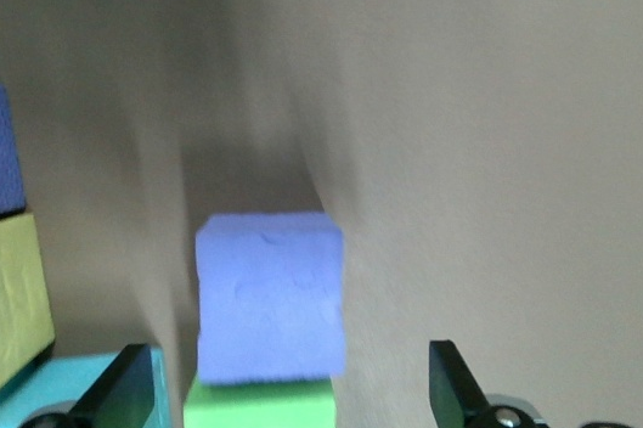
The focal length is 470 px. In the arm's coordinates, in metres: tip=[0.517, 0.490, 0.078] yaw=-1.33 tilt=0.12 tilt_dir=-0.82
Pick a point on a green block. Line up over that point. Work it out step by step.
Green block: at (275, 423)
Where the gripper would land: (289, 335)
Error right in the picture: about -0.006 m
Error up in the picture: about -0.037 m
Picture right, in the arm's axes = (cos(yaw), sin(yaw)) = (cos(-1.33), sin(-1.33)) = (0.238, -0.971)
Picture up, in the arm's axes = (-sin(yaw), cos(yaw)) = (0.971, 0.238)
Move = error right * picture right + error up * picture up = -0.006 * (0.238, -0.971) + (-0.037) * (0.971, 0.238) = (-0.037, -0.003) m
Goal = tip + move = (0.517, 0.490) + (-0.037, -0.003) = (0.480, 0.487) m
Distance to move = sqrt((-0.037)^2 + (-0.003)^2) = 0.037 m
Lined up already (within 0.02 m)? 0.037 >= 0.02, so no
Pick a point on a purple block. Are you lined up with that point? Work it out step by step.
Purple block: at (269, 268)
Where the gripper would land: (289, 335)
Error right in the picture: about -0.007 m
Error up in the picture: about 0.025 m
Picture right, in the arm's axes = (cos(yaw), sin(yaw)) = (cos(-1.33), sin(-1.33)) = (0.238, -0.971)
Picture up, in the arm's axes = (-sin(yaw), cos(yaw)) = (0.971, 0.238)
Move = error right * picture right + error up * picture up = -0.007 * (0.238, -0.971) + 0.025 * (0.971, 0.238) = (0.023, 0.013) m
Goal = tip + move = (0.517, 0.490) + (0.023, 0.013) = (0.540, 0.503) m
Distance to move = sqrt(0.023^2 + 0.013^2) = 0.026 m
Lined up (within 0.02 m)? 0.026 >= 0.02, so no
